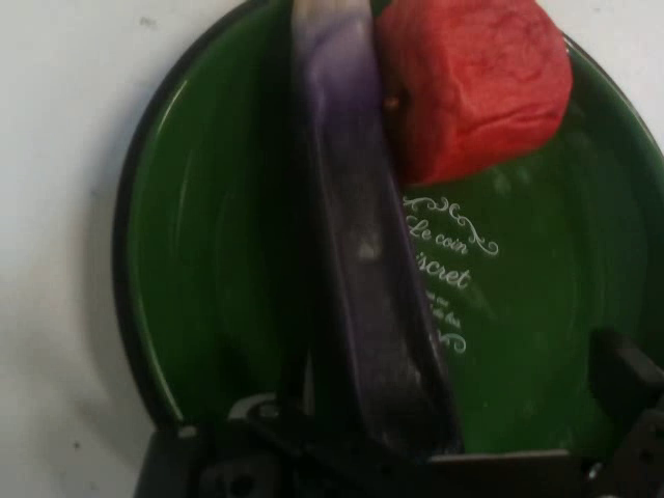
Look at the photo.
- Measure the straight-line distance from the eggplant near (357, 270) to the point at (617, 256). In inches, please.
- 6.1 inches.
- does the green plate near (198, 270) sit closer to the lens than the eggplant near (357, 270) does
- No.
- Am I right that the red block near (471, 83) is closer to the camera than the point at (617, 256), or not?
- Yes.
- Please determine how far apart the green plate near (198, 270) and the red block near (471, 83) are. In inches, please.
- 4.4 inches.
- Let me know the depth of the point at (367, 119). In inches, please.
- 8.1 inches.
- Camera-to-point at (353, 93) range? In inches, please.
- 8.2 inches.
